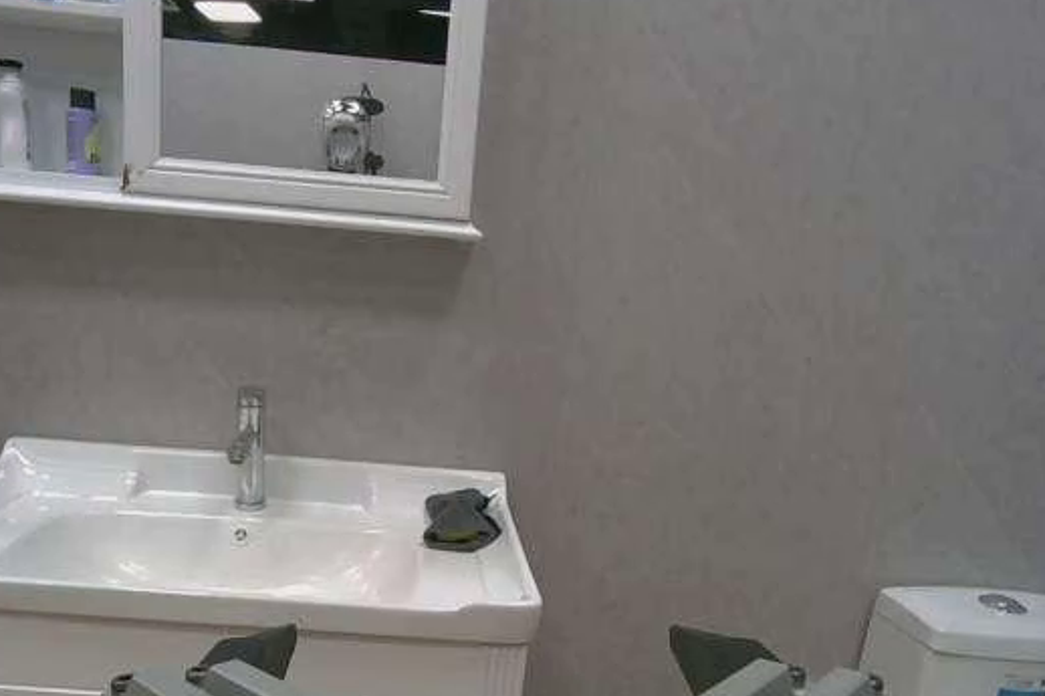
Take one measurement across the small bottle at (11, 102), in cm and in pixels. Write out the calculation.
True size ≈ 15.0 cm
Edges: (9, 58), (16, 167)
Size in the image = √((16 − 9)² + (167 − 58)²) = 109 px
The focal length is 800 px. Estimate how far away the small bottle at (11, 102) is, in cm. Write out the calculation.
Distance from the camera = focal length × true size / size in the image = 800 × 15.0 / 109 = 110.1 cm
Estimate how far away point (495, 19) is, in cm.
113.3
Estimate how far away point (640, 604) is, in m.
1.384
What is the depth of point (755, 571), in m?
1.365
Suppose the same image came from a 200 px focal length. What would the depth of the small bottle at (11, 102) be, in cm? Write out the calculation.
Distance from the camera = focal length × true size / size in the image = 200 × 15.0 / 109 = 27.5 cm
